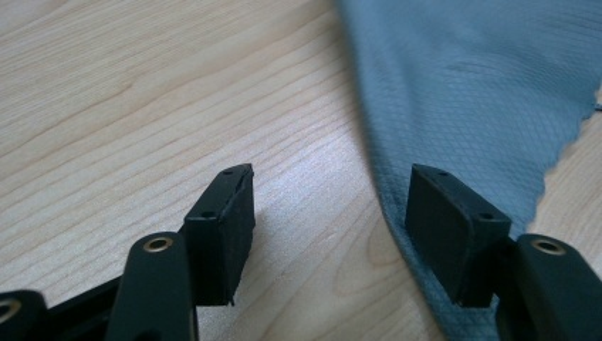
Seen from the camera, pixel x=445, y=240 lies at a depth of 7.5 cm.
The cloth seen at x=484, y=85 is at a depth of 13.1 cm.
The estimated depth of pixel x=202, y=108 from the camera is 13.7 cm.
